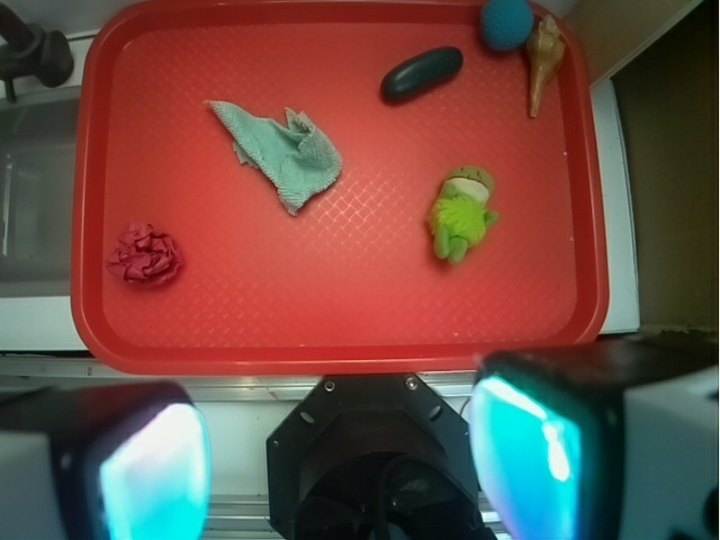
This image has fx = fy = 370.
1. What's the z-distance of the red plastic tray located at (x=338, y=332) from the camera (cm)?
Somewhere near 27.8 cm.
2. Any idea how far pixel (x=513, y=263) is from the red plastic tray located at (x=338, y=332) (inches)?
Around 5.7 in.
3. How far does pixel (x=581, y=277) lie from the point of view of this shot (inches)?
The depth is 11.1 in.
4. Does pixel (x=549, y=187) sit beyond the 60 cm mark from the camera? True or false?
false
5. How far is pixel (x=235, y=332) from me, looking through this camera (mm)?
Depth: 276 mm.
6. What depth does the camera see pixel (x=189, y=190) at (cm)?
Approximately 28.2 cm.
